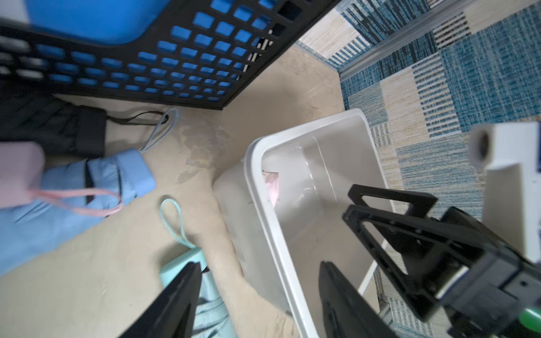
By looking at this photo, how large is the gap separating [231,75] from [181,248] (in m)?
0.225

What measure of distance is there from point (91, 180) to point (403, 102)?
2.386 feet

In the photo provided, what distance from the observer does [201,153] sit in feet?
0.970

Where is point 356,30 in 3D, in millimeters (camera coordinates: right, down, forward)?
(268, -353, 531)

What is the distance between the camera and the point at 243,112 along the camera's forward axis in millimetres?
362

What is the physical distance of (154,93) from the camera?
24.7 cm

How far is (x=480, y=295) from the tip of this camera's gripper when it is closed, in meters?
0.132

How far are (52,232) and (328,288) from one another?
0.221m

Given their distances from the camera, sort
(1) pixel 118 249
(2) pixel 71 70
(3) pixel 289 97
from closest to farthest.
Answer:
(2) pixel 71 70
(1) pixel 118 249
(3) pixel 289 97

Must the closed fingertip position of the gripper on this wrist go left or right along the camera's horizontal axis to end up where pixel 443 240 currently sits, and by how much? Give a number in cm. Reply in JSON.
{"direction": "right", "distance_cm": 12.1}

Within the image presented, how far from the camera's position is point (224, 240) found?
291 millimetres

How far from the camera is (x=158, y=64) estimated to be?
0.647 feet

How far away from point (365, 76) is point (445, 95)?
0.754 ft

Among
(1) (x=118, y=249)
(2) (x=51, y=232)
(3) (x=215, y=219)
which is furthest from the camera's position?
(3) (x=215, y=219)

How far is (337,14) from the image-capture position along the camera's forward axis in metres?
0.471

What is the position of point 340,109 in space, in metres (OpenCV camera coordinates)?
(0.260, -0.170, 0.620)

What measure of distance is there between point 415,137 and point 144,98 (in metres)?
0.666

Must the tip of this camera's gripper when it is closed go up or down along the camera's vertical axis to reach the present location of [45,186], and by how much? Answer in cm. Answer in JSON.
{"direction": "up", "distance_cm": 3.2}

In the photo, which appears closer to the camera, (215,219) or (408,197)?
(408,197)

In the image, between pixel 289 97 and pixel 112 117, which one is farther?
pixel 289 97

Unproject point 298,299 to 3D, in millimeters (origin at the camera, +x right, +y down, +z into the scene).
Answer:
(34, 116, 173)

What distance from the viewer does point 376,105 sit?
622 millimetres

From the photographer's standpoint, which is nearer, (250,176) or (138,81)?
(250,176)

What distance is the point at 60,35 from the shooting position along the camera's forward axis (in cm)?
15.8

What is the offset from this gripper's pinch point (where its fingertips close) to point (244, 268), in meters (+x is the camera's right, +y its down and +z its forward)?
(-0.025, 0.093, 0.184)

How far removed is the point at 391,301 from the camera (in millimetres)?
562

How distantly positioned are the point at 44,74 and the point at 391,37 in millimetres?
764
